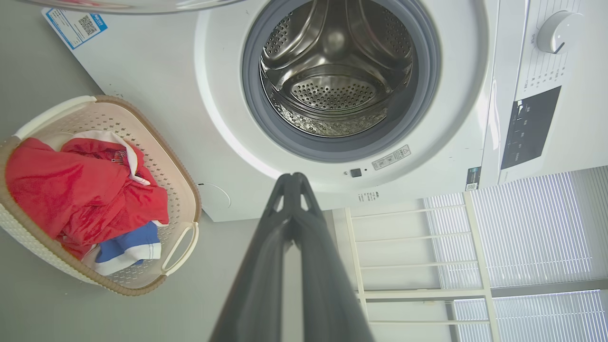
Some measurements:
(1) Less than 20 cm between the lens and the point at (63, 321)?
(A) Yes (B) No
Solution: (B)
